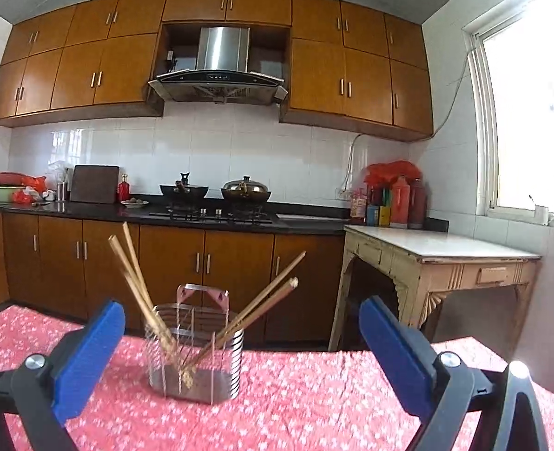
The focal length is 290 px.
Operator: hey which is further back, the spot at pixel (0,173) or the red floral tablecloth at (290,443)
Robot: The spot at pixel (0,173)
Operator: Depth to the spot at pixel (374,445), please. No need to be exact.
Robot: 0.30 m
Operator: The spot at pixel (159,245) nearer to the lens than the spot at pixel (366,419)? Reply YES or NO.
Robot: NO
Operator: How far off is the red floral tablecloth at (290,443) from the spot at pixel (366,419)? No need to be exact.
Robot: 0.13 m
Operator: I need the depth offset of the spot at pixel (128,130) relative to the spot at pixel (290,366), please. No need to be exact.
Robot: 1.39 m
Operator: Judging from the image, how far is the spot at pixel (290,366) from the spot at pixel (159,245)? No need to be exact.
Robot: 1.19 m
